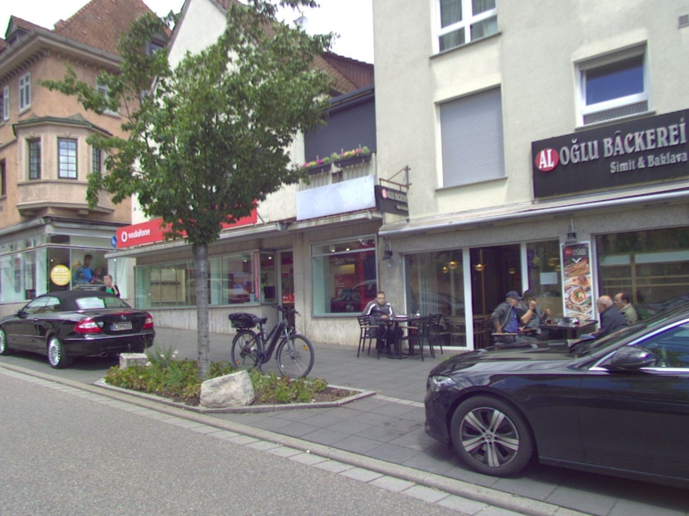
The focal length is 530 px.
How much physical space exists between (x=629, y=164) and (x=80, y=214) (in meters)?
18.5

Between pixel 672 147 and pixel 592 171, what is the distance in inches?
45.7

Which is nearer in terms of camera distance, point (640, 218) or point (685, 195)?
point (685, 195)

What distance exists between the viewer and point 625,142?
9037 millimetres

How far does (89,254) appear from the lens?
68.5 ft

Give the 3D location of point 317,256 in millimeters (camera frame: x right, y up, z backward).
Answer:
(-695, 23, -13178)

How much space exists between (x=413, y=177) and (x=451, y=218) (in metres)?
1.27

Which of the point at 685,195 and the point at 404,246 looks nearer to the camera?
the point at 685,195

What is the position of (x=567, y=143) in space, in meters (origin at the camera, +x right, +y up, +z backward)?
(3.89, 1.95, -9.60)

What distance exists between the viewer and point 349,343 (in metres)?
12.5

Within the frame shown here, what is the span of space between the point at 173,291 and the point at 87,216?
16.2ft

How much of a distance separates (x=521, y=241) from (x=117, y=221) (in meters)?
17.1

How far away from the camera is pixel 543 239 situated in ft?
32.9

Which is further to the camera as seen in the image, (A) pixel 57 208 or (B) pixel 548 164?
(A) pixel 57 208

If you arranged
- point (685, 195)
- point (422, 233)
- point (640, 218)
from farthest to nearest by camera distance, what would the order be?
point (422, 233) > point (640, 218) > point (685, 195)

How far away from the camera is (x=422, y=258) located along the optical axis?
12384 mm

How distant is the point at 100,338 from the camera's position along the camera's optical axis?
9.24 meters

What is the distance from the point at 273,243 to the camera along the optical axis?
1413 centimetres

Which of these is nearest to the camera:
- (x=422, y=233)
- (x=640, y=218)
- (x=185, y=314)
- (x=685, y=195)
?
(x=685, y=195)

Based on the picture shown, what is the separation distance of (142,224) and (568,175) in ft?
44.9

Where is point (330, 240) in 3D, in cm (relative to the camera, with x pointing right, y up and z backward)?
(-34, 40, -1292)

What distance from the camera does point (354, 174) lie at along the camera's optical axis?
12.5m

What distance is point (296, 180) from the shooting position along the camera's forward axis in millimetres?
8804
